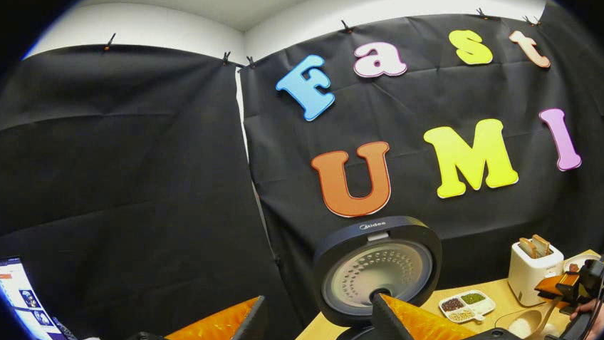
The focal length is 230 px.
What's the length of the vector from the spot at pixel [255, 152] to the spot at pixel [216, 94] in centimeters? Digits only. 37.6
the camera and the spot at pixel [255, 152] less than 54 centimetres apart? Reply YES or NO. NO.
Let me know the depth of the spot at pixel [264, 57]. Measure in centimeters. Digits only. 109.1
Please tell me the depth of the spot at pixel [501, 100] as seen from the camera. Measure in centimeters. Digits only. 59.5
What is the depth separation between the spot at pixel [444, 233] and the spot at pixel [209, 135], the farther of the two in centimeters? Digits only. 26.5
What's the distance to the spot at pixel [216, 94] from the camera position in centimeters? Digits only. 97.2
What's the depth to the spot at pixel [147, 259] in centimeters? Digits only. 55.6
